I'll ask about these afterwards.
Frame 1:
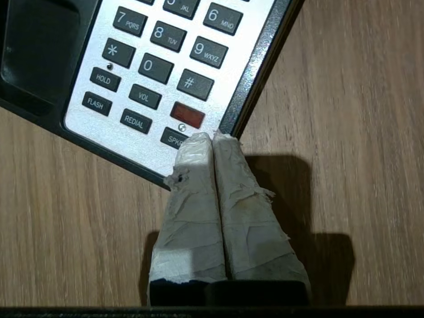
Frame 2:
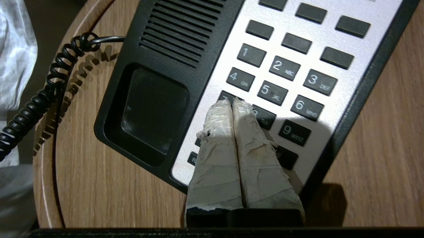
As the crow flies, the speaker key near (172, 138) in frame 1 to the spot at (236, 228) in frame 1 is 6.8cm.
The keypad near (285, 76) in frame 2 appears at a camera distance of 11.9cm.
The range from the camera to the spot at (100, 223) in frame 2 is 18.3cm.
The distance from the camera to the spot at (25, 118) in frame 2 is 18.9cm.
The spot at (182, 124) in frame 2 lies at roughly 13.9cm from the camera.
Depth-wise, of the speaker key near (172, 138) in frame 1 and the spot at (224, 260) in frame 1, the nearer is the spot at (224, 260) in frame 1.
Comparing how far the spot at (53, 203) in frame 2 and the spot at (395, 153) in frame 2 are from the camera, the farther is the spot at (53, 203) in frame 2.
